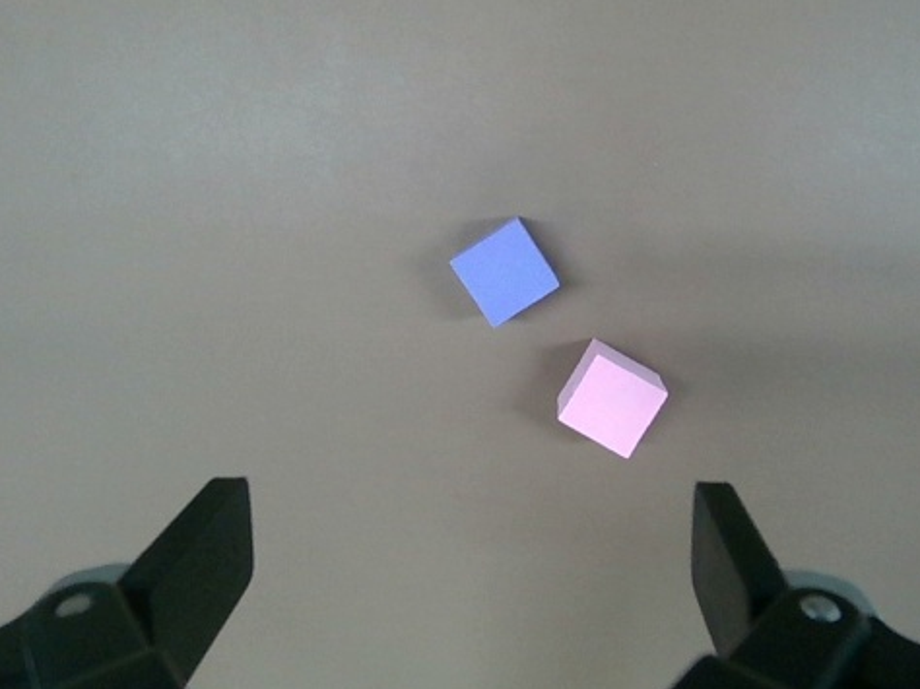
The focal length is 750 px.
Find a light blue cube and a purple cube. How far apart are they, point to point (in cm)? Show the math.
Light blue cube: at (501, 270), depth ≈ 56.4 cm
Purple cube: at (614, 396), depth ≈ 57.2 cm
Difference in the image plane ≈ 12.9 cm
Depth difference = 57.2 − 56.4 = 0.8 cm
Straight-line distance = √(difference in the image plane² + depth difference²) = √(12.9² + 0.8²) = 12.9 cm
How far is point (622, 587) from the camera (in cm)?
64.8
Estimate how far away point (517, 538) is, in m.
0.64
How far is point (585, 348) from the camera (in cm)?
63.1
